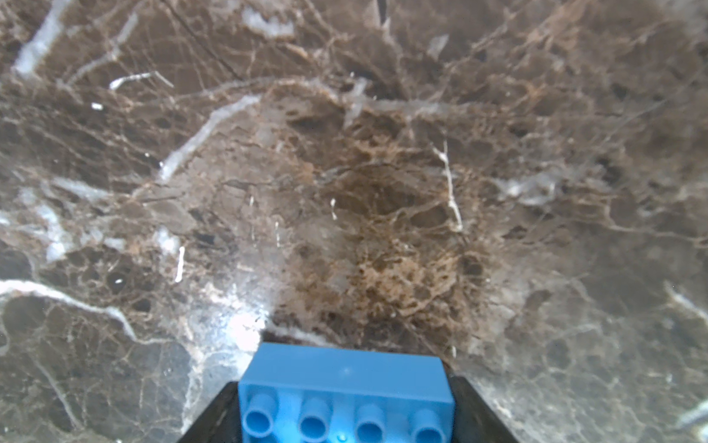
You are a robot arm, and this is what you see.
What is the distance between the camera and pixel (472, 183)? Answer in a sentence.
That's 3.5 in.
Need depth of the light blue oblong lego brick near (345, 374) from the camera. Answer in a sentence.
That's 3.5 in.
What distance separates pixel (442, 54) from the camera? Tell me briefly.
About 3.3 in from the camera.
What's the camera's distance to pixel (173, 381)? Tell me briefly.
Close to 4.3 in.
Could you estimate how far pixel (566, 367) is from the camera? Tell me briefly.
3.9 in or so.
